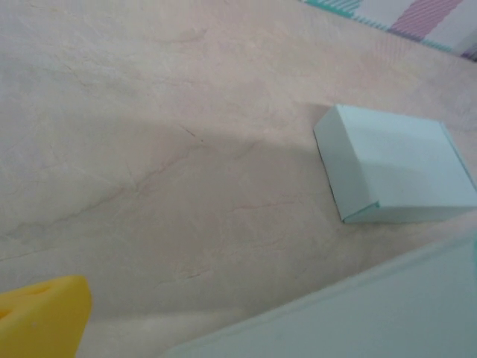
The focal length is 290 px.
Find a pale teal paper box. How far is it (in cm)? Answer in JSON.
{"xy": [396, 169], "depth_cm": 25.9}
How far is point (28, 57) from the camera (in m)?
0.221
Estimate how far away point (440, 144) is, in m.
0.306
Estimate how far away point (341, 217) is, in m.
0.261
